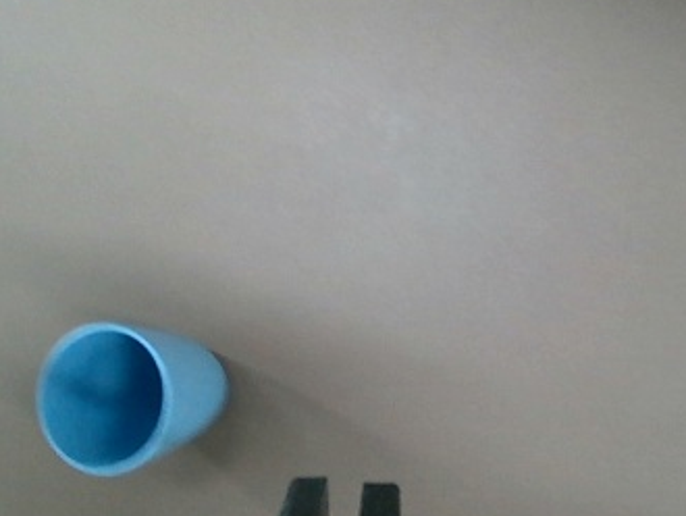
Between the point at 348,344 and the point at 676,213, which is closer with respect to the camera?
the point at 676,213

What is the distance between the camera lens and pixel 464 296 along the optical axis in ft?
1.624

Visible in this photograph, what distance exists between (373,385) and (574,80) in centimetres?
22.8

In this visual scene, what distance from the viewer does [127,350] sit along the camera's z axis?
0.519 m

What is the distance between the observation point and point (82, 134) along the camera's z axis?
1.885 feet

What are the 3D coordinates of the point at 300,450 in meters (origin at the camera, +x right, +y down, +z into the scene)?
(-0.026, 0.122, 0.516)

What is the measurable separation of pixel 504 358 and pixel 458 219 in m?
0.090

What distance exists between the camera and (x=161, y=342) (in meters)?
0.467

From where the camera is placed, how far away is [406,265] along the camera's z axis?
50.6cm

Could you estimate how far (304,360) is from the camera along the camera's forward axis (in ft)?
1.703

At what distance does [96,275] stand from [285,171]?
15.0cm

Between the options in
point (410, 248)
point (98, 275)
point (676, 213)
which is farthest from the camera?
point (98, 275)

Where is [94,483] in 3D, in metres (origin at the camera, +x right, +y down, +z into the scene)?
(-0.164, 0.150, 0.552)

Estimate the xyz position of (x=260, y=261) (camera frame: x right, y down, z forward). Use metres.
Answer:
(-0.053, 0.002, 0.532)

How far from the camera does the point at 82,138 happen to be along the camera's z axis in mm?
574

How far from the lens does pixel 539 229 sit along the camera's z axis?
0.486 meters

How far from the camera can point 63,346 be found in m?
0.464

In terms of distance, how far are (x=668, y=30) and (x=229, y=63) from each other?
28.5cm

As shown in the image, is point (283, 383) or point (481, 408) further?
point (283, 383)

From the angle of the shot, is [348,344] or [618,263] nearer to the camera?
[618,263]

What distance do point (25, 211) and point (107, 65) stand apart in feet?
0.385

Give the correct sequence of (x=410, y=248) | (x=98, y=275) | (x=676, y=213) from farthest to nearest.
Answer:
1. (x=98, y=275)
2. (x=410, y=248)
3. (x=676, y=213)

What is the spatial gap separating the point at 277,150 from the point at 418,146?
9.5 cm
